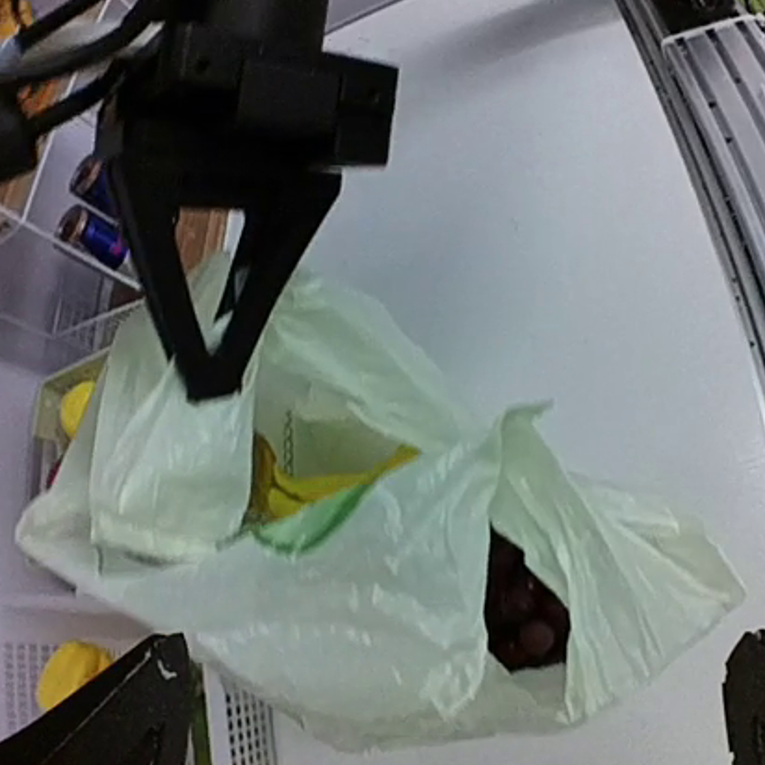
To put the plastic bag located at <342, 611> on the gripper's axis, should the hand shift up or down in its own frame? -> Down.
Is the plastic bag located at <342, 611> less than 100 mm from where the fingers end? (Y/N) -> Y.
